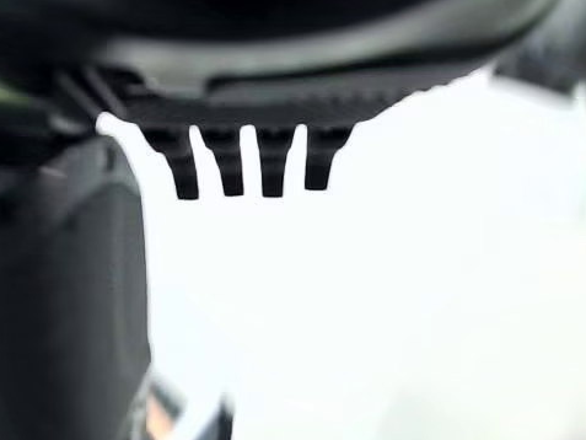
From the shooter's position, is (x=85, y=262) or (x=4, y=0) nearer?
(x=4, y=0)

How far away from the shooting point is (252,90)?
0.223ft

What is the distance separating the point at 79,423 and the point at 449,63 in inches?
3.62

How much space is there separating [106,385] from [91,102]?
0.181 ft

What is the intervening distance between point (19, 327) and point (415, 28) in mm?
76

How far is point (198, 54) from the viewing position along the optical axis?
56 millimetres

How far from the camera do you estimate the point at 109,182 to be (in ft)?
0.233

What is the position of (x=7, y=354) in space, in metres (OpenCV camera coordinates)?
(-0.044, 0.021, 0.055)

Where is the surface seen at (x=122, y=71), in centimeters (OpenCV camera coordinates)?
(-2.8, -2.4, 5.8)

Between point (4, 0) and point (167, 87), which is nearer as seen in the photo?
point (4, 0)

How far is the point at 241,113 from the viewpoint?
77 millimetres

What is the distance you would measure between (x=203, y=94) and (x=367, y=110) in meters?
0.034

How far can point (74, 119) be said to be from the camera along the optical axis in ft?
0.197

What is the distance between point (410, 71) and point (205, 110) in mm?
39

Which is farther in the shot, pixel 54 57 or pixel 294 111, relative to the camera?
pixel 294 111

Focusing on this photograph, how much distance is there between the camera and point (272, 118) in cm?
8.1

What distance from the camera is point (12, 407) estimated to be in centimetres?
5.8

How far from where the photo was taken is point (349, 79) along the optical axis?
6.5 cm

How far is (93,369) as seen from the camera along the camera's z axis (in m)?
0.069

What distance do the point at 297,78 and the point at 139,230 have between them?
48 millimetres

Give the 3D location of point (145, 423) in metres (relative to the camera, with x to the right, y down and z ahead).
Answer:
(-0.039, 0.053, 0.096)
